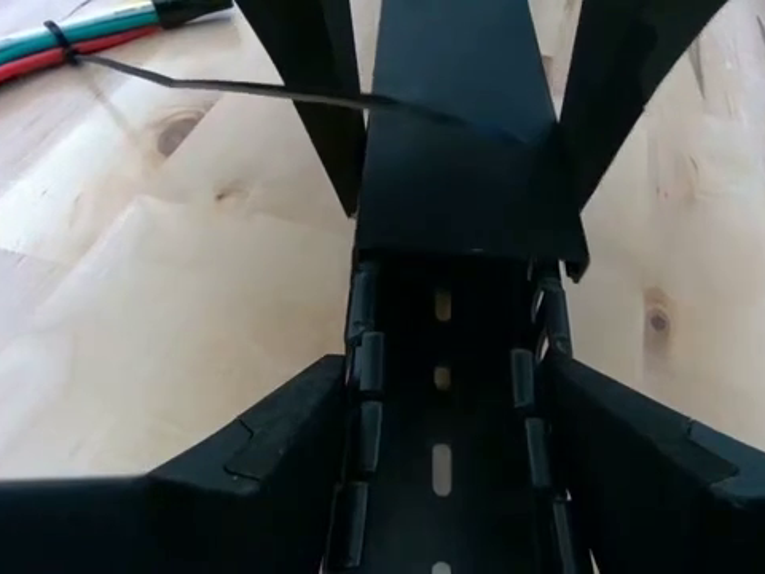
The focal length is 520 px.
hand-frame displacement to the slotted black bar @ <439, 477>:
0 cm left / 1 cm down / 2 cm back
